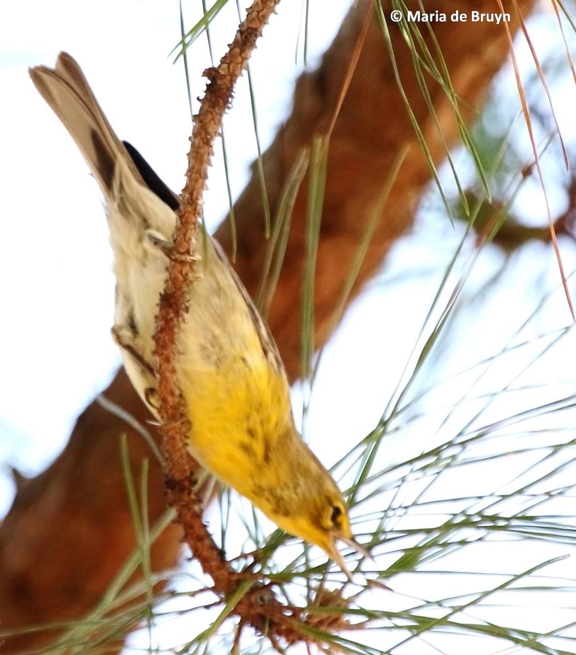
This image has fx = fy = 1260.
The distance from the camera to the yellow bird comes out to 28 cm.
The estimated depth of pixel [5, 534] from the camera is 31 cm.
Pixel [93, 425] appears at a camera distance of 32 cm.
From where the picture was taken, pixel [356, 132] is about 32 cm away.
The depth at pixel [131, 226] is 29 cm.
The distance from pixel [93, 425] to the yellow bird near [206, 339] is 5 cm.
